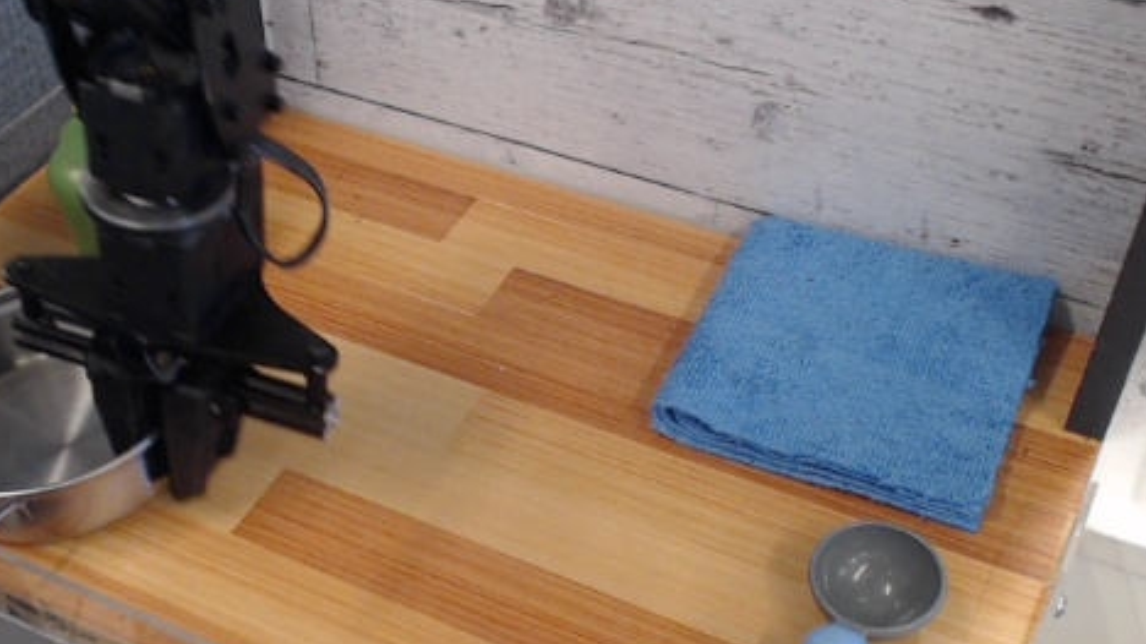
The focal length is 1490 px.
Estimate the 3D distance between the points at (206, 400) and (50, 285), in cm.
5.6
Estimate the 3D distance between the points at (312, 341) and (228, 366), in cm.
2.6
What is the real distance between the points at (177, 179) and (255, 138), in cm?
2.7
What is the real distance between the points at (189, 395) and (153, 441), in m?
0.042
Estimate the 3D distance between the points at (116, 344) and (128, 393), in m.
0.015
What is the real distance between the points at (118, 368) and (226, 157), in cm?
8.1
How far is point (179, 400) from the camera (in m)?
0.424
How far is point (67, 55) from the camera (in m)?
0.366
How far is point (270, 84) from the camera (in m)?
0.389
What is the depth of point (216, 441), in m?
0.433
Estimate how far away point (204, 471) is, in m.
0.443
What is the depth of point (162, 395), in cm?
45.4
